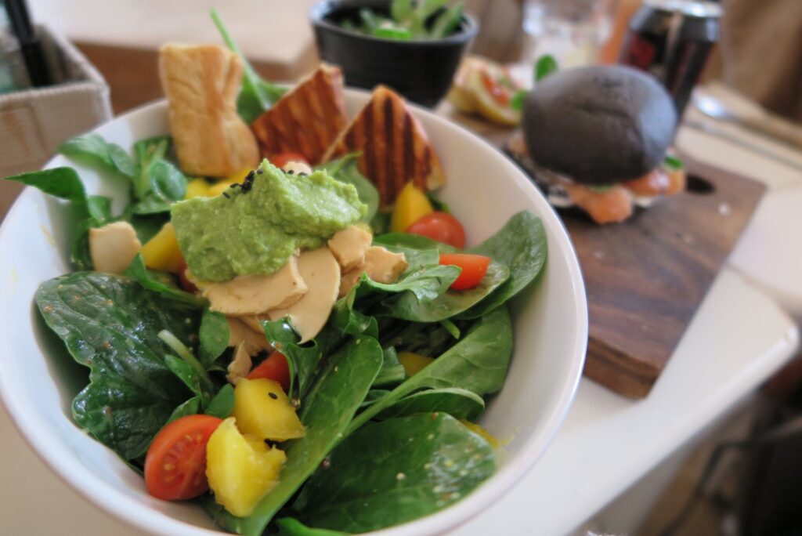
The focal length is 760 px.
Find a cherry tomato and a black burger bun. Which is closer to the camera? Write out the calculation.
Cherry tomato: at (179, 458), depth ≈ 25.2 cm
Black burger bun: at (598, 124), depth ≈ 43.1 cm
Compare the depths: 25.2 < 43.1
Answer: cherry tomato
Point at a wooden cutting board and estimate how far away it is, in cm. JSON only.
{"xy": [648, 266], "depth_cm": 42.5}
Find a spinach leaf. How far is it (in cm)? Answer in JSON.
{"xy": [395, 474], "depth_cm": 25.0}
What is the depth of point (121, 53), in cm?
53.8
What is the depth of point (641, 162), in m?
0.44
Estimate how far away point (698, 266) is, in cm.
43.4
